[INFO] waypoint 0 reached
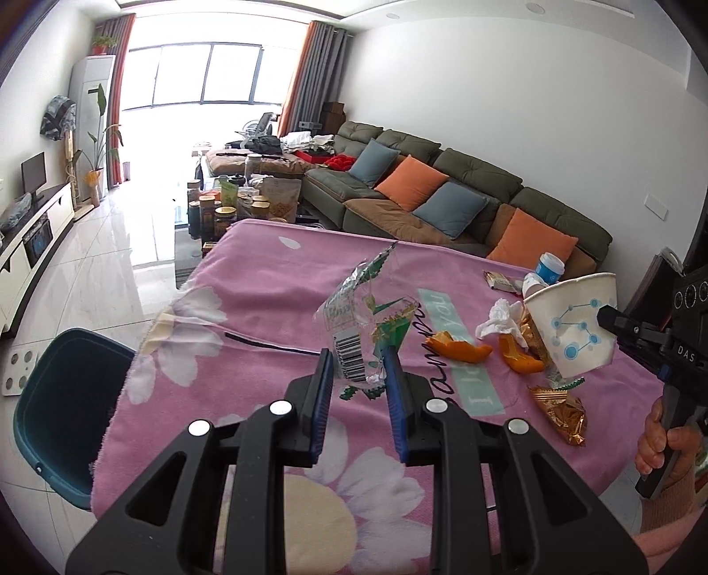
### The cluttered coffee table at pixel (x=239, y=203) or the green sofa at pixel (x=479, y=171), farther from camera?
The green sofa is farther.

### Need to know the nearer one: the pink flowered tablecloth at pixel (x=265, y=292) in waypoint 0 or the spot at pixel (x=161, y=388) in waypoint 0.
The spot at pixel (x=161, y=388) in waypoint 0 is nearer the lens.

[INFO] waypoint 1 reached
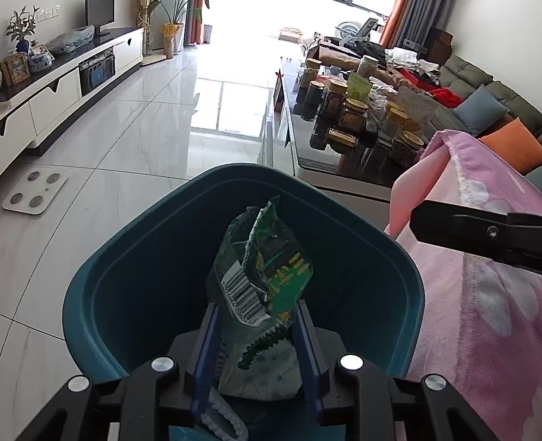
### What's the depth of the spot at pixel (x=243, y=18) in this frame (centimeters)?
Looks like 370.3 centimetres.

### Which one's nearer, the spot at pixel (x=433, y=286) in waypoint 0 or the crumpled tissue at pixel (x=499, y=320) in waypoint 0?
The crumpled tissue at pixel (x=499, y=320) in waypoint 0, it seems.

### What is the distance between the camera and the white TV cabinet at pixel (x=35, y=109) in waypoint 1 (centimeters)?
It's about 100.3 centimetres away.

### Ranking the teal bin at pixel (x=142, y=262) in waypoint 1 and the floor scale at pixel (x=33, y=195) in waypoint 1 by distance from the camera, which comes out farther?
The floor scale is farther.

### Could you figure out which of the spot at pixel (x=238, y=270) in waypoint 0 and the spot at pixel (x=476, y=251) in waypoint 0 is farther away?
I'd go with the spot at pixel (x=476, y=251) in waypoint 0.

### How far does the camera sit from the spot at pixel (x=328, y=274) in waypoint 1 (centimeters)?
I'd estimate 23.7 centimetres.

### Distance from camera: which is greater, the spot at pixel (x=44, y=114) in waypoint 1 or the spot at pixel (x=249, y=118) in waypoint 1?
The farther one is the spot at pixel (x=249, y=118) in waypoint 1.

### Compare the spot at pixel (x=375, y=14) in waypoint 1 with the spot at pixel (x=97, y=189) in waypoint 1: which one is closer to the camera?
the spot at pixel (x=97, y=189) in waypoint 1

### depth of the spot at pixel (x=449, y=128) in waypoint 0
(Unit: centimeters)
Maybe 197.1 centimetres.

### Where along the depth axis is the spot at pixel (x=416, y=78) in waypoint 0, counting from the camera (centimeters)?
Depth: 213.0 centimetres.

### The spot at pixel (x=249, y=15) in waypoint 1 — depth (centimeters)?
368.2 centimetres or so.

